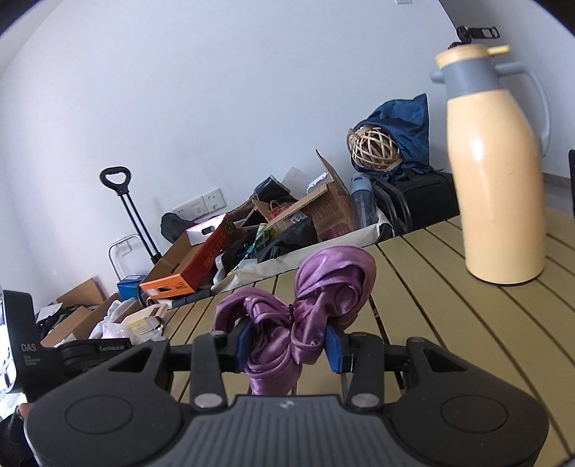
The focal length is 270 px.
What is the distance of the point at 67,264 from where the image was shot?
1.309 metres

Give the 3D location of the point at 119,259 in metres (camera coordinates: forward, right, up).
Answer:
(1.283, -0.953, -0.004)

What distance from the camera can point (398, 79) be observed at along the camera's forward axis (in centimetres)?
89.6

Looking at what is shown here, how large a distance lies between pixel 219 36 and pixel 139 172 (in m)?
0.760

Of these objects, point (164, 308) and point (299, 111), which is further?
point (299, 111)

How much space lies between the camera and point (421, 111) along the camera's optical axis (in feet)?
2.577

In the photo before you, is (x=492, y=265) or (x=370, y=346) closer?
(x=370, y=346)

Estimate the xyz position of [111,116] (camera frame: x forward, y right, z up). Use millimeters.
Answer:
(1000, -909, 727)

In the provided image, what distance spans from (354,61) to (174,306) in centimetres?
117.6

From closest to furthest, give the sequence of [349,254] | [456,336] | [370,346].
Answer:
[370,346] < [349,254] < [456,336]

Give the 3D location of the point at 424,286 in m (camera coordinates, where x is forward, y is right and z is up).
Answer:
(0.369, 0.206, -0.043)

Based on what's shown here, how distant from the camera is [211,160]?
3.572ft

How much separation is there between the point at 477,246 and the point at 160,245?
1.301 m

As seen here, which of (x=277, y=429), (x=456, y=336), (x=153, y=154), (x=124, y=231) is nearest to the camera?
(x=277, y=429)

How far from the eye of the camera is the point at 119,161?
1.093 m

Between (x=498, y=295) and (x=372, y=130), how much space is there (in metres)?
0.824

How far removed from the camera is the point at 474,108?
0.222m

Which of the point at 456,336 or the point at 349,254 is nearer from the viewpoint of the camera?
the point at 349,254

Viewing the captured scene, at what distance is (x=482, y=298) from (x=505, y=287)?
0.138ft

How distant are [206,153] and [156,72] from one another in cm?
52.2

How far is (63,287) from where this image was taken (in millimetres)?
1362

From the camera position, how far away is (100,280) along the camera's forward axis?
1334 millimetres

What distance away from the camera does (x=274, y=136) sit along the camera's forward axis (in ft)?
3.402
